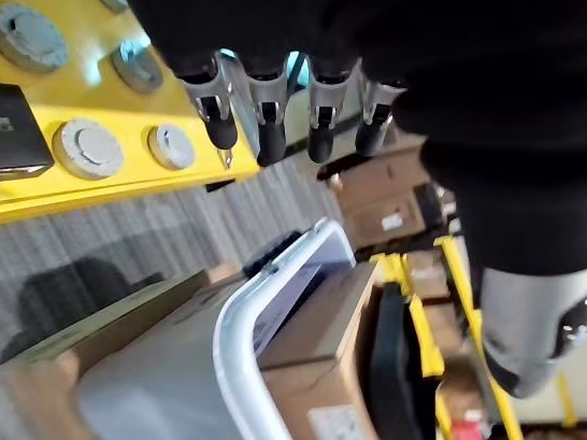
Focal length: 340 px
[request] Tell me the distance from the viewpoint to point [55, 304].
A) 55 centimeters
B) 114 centimeters
[reply] A) 55 centimeters
[request] From where this photo was taken, how far away is point [68, 286]?
A) 35 centimeters
B) 22 centimeters
C) 58 centimeters
D) 13 centimeters
[reply] C) 58 centimeters
[request] Less than 23 centimeters from the camera: is that where point [36, 375] is?
A) No
B) Yes
[reply] A) No
[request] I want to know how far point [262, 29] is from the camera.
A) 14 centimeters
B) 7 centimeters
[reply] B) 7 centimeters
[request] Camera distance of point [513, 132]?
A) 10 centimeters
B) 5 centimeters
[reply] B) 5 centimeters
[request] camera to point [132, 323] distance pls
A) 8 centimeters
B) 26 centimeters
C) 49 centimeters
D) 14 centimeters
[reply] C) 49 centimeters
